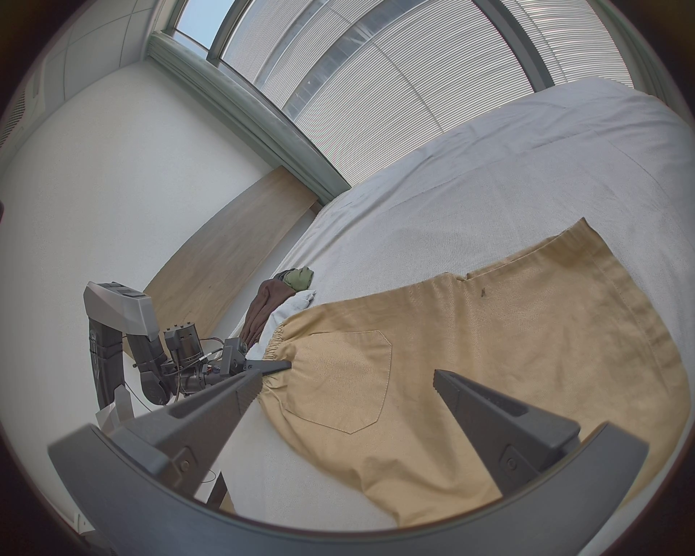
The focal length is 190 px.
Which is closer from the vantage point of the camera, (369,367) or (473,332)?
(473,332)

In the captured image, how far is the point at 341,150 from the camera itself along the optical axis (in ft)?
3.760

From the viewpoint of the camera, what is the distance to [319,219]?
1.168m

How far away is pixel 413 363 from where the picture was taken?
0.585 feet

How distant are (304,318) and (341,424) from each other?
177mm

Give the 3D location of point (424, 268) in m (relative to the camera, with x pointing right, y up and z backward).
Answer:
(0.116, 0.014, -0.266)

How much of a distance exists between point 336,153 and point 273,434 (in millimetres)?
1477

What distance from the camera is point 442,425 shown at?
0.401ft

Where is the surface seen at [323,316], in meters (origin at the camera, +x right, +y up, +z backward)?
(-0.036, -0.059, -0.289)

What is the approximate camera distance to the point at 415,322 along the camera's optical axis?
194 millimetres

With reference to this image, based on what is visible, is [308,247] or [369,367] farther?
[308,247]

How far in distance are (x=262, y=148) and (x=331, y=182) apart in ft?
1.954

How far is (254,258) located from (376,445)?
1.056m

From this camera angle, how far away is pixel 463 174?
0.354 meters

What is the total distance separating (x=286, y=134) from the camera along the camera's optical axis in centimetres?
102.3

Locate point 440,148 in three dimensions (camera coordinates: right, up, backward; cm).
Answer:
(36.1, 49.8, -58.3)

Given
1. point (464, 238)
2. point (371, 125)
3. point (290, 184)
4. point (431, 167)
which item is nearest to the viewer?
point (464, 238)

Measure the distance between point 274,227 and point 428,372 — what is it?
1.169m

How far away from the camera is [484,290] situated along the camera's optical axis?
166mm

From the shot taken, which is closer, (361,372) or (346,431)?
(346,431)

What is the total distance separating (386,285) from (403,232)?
0.136 meters

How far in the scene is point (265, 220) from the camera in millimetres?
1087

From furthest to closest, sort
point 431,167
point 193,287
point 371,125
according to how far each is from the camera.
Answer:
point 371,125 → point 193,287 → point 431,167
